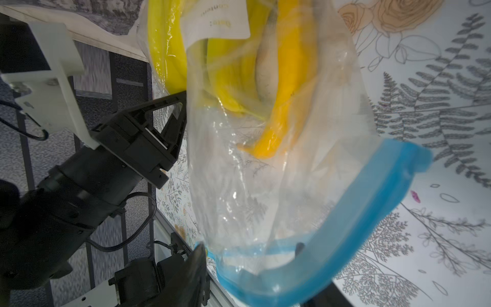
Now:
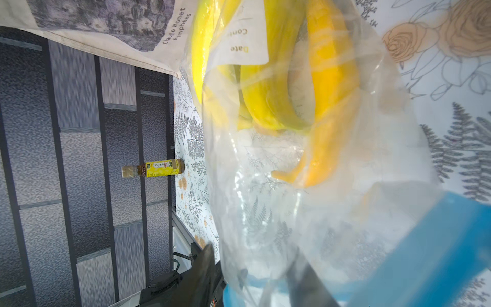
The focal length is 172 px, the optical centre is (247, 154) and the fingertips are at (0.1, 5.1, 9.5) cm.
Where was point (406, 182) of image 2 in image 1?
[357, 137]
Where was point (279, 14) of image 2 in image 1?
out of view
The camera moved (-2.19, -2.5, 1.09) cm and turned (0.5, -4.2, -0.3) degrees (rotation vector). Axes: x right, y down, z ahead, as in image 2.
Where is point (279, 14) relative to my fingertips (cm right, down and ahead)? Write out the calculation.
Match in image 1: out of view, so can't triangulate
Depth by eye ≈ 14.6 cm
Right of the camera ≈ 2.7 cm
Down from the camera ≈ -11.1 cm
From the fingertips = (right, down, depth) - fingertips = (2.7, -11.1, 14.6) - (0.1, 5.1, 9.5) = (2.6, -16.2, 5.1) cm
Is that point where the fingertips would close? no
